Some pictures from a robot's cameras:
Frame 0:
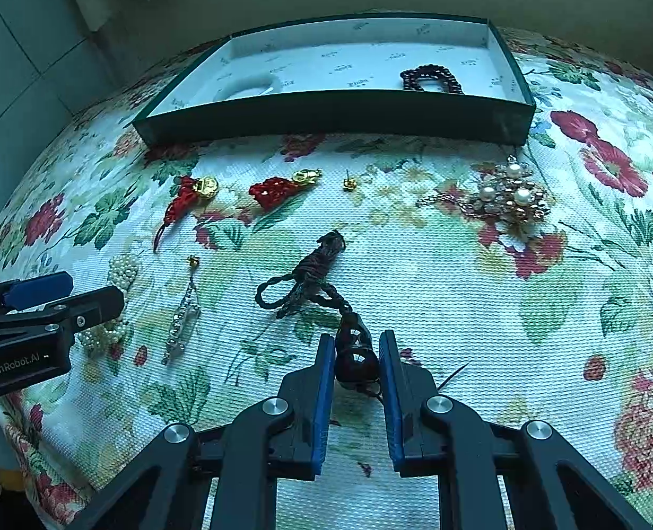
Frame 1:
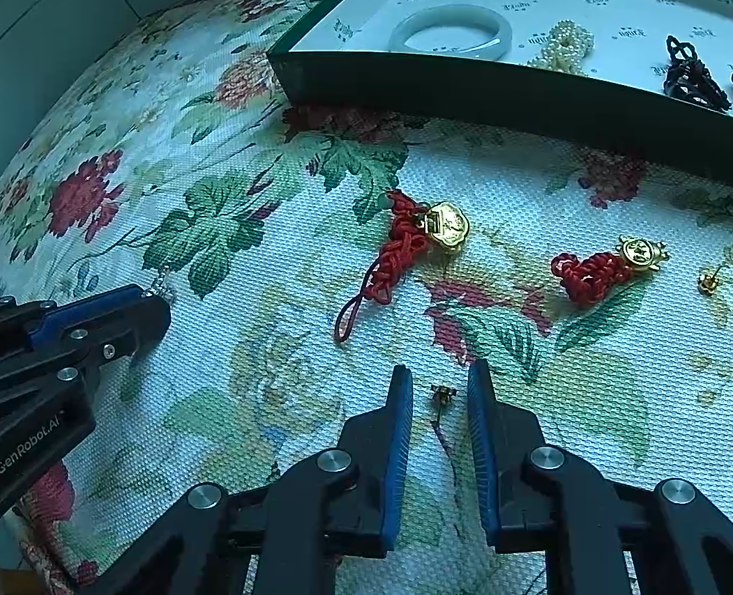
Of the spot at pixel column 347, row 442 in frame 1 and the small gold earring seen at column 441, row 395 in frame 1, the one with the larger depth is the small gold earring seen at column 441, row 395 in frame 1.
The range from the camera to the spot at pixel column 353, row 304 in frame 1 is 15.0 cm.
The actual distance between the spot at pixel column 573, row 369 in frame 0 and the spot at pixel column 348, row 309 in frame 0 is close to 10.7 cm.
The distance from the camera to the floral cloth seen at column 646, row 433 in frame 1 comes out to 10.2 cm.
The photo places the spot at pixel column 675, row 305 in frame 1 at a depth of 11.5 cm.
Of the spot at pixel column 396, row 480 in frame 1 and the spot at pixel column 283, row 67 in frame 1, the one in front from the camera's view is the spot at pixel column 396, row 480 in frame 1.
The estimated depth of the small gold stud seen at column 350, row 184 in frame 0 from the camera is 18.4 cm.
